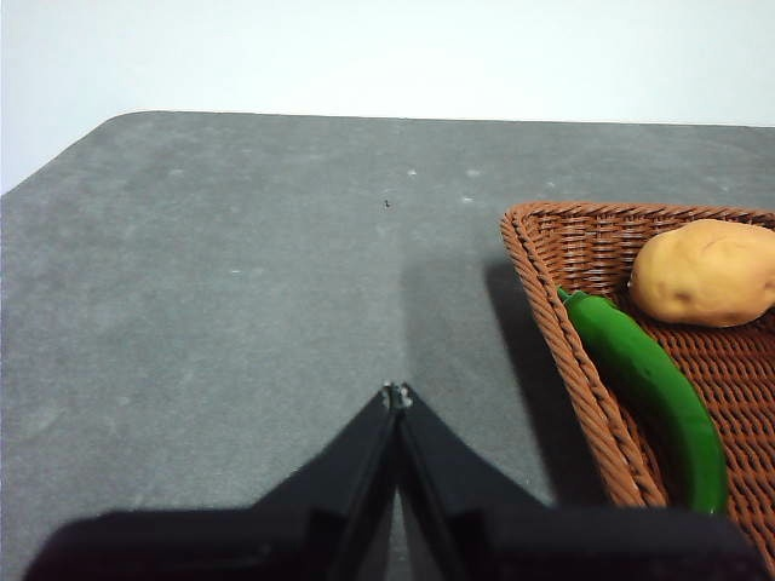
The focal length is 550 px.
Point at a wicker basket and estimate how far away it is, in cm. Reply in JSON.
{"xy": [545, 272], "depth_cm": 29.1}
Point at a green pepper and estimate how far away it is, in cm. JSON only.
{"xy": [648, 387], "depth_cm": 26.2}
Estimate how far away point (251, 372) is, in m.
0.311
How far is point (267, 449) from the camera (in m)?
0.266
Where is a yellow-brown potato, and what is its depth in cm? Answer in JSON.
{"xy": [705, 272], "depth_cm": 30.9}
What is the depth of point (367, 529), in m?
0.089
